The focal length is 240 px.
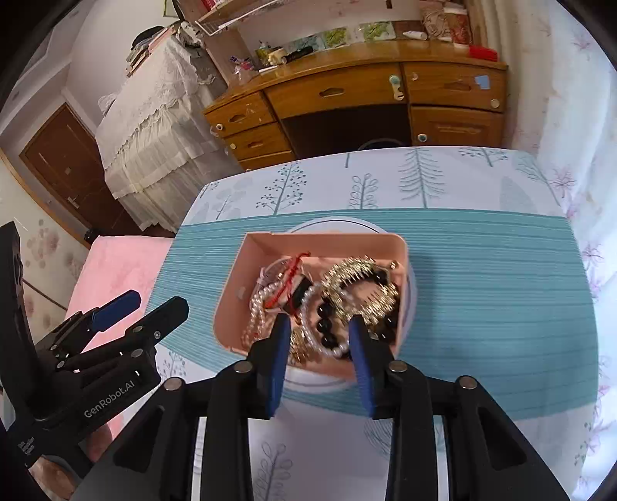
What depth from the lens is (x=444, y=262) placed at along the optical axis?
0.717 feet

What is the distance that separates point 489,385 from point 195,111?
135.2cm

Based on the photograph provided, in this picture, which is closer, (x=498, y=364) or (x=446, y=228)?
(x=498, y=364)

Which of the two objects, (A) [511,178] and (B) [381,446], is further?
(A) [511,178]

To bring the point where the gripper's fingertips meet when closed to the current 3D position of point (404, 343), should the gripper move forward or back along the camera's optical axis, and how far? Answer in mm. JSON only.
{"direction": "forward", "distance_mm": 67}

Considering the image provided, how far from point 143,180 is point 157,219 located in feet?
1.470

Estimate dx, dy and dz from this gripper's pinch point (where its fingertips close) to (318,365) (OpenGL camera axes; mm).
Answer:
(-2, -59, -81)

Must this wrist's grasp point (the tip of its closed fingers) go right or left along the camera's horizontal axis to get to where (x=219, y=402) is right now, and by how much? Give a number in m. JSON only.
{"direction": "left", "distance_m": 0.032}

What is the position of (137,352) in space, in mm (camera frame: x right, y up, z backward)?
(-86, -42, -82)

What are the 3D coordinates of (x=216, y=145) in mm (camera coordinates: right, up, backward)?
(-521, 613, -1012)

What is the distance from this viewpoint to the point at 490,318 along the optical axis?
0.573 feet

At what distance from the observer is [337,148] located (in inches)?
34.30

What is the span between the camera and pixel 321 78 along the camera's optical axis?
59.8 cm

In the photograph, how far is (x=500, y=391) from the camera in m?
0.139

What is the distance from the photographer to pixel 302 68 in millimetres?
637

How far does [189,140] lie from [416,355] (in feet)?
3.959

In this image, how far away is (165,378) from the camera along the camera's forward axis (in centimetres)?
26.0

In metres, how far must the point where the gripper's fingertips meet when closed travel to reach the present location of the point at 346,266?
0.108

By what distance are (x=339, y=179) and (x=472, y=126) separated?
637 mm

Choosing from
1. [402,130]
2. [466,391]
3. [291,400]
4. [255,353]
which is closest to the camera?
[466,391]

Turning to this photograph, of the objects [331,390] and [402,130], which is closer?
[331,390]

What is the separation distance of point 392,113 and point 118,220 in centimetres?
314.1

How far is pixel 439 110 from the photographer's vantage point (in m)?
0.574

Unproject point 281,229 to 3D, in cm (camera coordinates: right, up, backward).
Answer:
(-5.2, 4.9, -31.9)

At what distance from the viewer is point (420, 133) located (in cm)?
68.1

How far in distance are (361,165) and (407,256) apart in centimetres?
20.5

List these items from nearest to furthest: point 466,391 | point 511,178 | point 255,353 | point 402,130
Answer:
point 466,391, point 255,353, point 511,178, point 402,130
